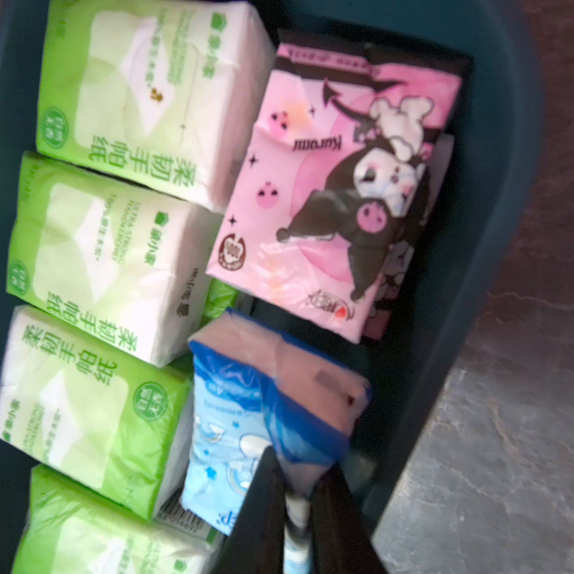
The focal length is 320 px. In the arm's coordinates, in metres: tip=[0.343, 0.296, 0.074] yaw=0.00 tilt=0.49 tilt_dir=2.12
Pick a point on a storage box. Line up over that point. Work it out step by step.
Storage box: at (502, 199)
Going straight down, the gripper lands at: (296, 464)
Error right in the picture: about 0.050 m
Error up in the picture: about 0.069 m
Picture right, in the arm's axes = (cos(yaw), sin(yaw)) = (cos(0.00), sin(0.00)) = (1.000, 0.000)
Picture up, in the arm's axes = (-sin(yaw), cos(yaw)) = (0.000, 1.000)
Move = error right * picture right + error up * picture up = 0.050 * (1.000, 0.000) + 0.069 * (0.000, 1.000) = (0.050, 0.069) m
Goal = tip + move = (0.343, 0.296) + (0.050, 0.069) = (0.393, 0.365) m
Distance to move = sqrt(0.050^2 + 0.069^2) = 0.085 m
Lined up before moving (within 0.02 m)? 0.085 >= 0.02, so no
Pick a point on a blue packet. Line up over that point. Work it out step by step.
Blue packet: at (234, 431)
Going straight down, the gripper lands at: (296, 464)
Error right in the picture: about -0.018 m
Error up in the picture: about 0.009 m
Picture right, in the arm's axes = (cos(yaw), sin(yaw)) = (cos(0.00), sin(0.00)) = (1.000, 0.000)
Picture up, in the arm's axes = (-sin(yaw), cos(yaw)) = (0.000, 1.000)
Move = error right * picture right + error up * picture up = -0.018 * (1.000, 0.000) + 0.009 * (0.000, 1.000) = (-0.018, 0.009) m
Goal = tip + move = (0.343, 0.296) + (-0.018, 0.009) = (0.325, 0.305) m
Distance to move = sqrt((-0.018)^2 + 0.009^2) = 0.02012 m
Lined up before moving (within 0.02 m)? 0.02012 >= 0.02, so no
